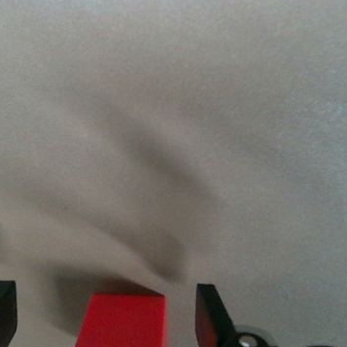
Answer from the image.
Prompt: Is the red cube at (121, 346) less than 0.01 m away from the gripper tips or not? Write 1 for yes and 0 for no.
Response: 0

